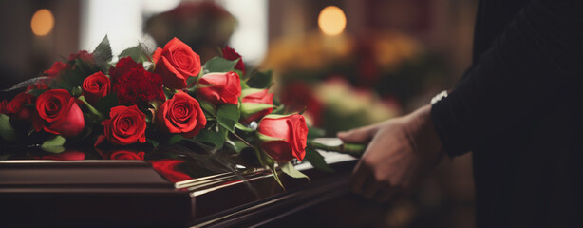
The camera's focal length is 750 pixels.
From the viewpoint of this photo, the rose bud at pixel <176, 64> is 88.0cm away.
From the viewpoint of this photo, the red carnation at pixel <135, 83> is 84.2cm away.
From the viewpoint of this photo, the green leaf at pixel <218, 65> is 97.0cm away.
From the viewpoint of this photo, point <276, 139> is 87.2cm away.
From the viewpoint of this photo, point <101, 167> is 74.3cm away.
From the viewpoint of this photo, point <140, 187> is 71.5cm away.
